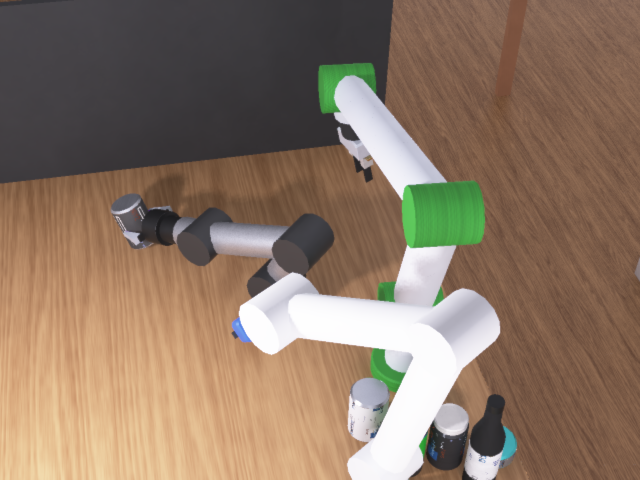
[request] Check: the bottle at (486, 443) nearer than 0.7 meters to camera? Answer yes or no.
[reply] no
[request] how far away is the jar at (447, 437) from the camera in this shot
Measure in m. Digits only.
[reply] 1.72
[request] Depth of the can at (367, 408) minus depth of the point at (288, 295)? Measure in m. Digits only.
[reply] 0.32
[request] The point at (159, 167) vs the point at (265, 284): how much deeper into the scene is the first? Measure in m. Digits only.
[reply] 0.49
